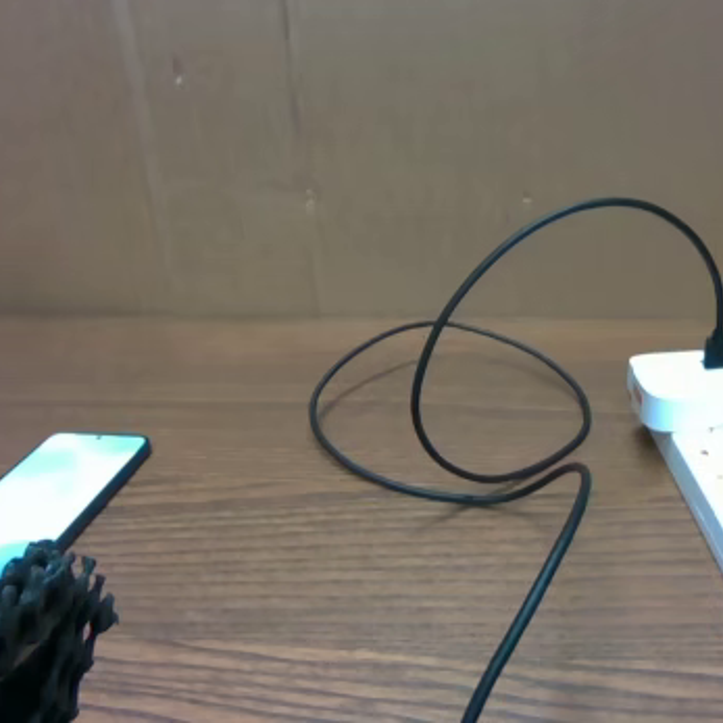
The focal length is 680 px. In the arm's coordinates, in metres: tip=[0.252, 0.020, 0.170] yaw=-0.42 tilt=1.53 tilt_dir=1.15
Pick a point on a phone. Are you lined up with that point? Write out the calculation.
Phone: pixel (48, 496)
Where the gripper would land if it went straight down: below the picture
Error right in the picture ≈ -0.235 m
Error up in the picture ≈ 0.243 m
Picture right, in the arm's axes = (cos(yaw), sin(yaw)) = (cos(-0.42), sin(-0.42)) = (0.913, -0.408)
Picture up, in the arm's axes = (-sin(yaw), cos(yaw)) = (0.408, 0.913)
Move = error right × picture right + error up × picture up = -0.235 × (0.913, -0.408) + 0.243 × (0.408, 0.913) = (-0.115, 0.318) m
Goal = tip + move = (0.252, 0.020) + (-0.115, 0.318) = (0.137, 0.338) m
Distance to move = √((-0.115)² + 0.318²) = 0.338 m
Lined up (within 0.02 m)? 0.338 ≥ 0.02, so no
